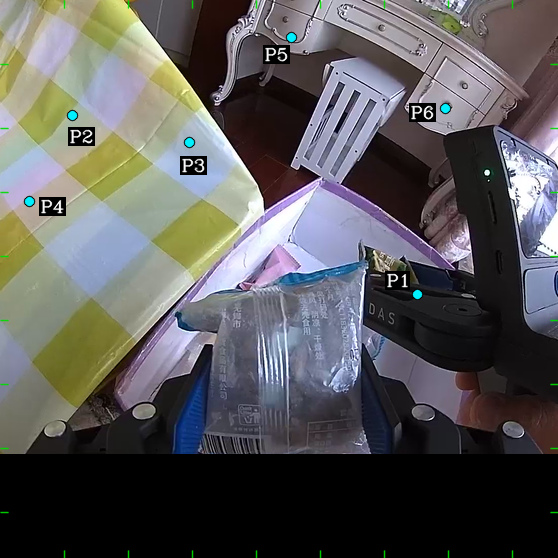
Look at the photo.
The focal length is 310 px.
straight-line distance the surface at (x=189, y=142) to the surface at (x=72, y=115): 12.7 centimetres.
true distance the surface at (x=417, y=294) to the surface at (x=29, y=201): 27.2 centimetres.
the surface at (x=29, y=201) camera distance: 18.9 centimetres.
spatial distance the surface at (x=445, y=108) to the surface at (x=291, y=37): 67.8 centimetres.
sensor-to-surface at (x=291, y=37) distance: 114.7 centimetres.
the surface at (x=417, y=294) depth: 13.3 centimetres.
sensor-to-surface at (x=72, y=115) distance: 23.9 centimetres.
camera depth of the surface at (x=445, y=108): 101.9 centimetres.
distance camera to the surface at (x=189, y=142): 25.1 centimetres.
